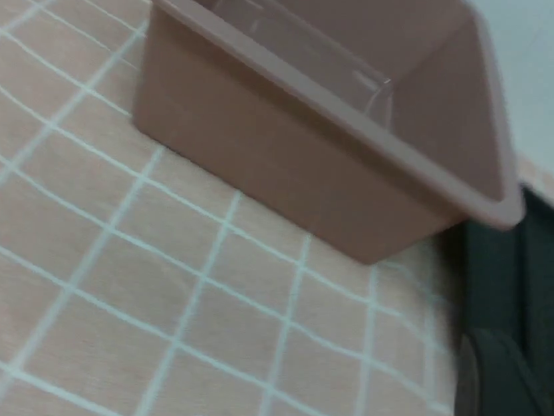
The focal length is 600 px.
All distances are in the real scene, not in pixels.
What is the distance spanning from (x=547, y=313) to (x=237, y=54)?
0.324 metres

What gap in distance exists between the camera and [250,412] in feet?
0.814

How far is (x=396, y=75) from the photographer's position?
535 mm

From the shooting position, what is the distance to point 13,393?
0.665 ft

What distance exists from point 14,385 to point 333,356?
14.6 cm

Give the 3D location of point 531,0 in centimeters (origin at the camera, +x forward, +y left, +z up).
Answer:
(52.3, -22.4, 18.3)

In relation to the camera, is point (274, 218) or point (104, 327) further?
point (274, 218)

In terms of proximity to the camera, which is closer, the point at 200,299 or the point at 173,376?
the point at 173,376

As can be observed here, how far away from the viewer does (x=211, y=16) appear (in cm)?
25.3

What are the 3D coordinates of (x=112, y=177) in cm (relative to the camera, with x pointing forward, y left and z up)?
(29.0, 7.7, 1.4)

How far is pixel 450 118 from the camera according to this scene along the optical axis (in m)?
0.415

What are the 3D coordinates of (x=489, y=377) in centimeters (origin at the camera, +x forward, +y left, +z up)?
(9.4, -3.4, -2.7)

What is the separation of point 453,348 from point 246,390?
0.156 m

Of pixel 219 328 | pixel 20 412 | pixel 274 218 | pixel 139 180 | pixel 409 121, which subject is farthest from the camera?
pixel 409 121

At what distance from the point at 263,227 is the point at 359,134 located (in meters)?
0.088

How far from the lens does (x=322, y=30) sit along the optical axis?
0.522m

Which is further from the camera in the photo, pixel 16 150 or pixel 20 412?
pixel 16 150

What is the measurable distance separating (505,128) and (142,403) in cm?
26.6

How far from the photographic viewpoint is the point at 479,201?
28.1 centimetres

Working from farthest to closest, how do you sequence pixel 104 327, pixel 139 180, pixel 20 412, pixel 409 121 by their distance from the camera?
pixel 409 121, pixel 139 180, pixel 104 327, pixel 20 412

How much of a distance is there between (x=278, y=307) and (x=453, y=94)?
0.230 metres

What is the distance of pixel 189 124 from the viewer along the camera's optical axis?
30.5 cm

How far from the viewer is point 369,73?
53.2 cm
